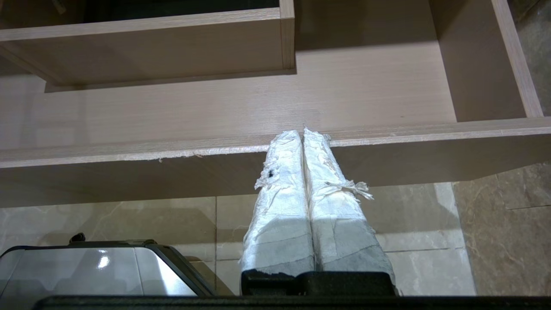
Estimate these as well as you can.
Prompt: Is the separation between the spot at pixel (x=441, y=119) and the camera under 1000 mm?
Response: yes

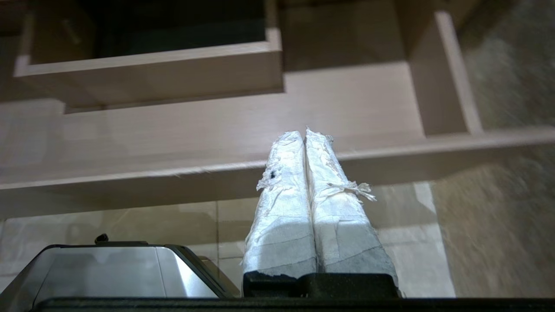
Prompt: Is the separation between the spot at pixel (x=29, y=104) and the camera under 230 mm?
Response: no

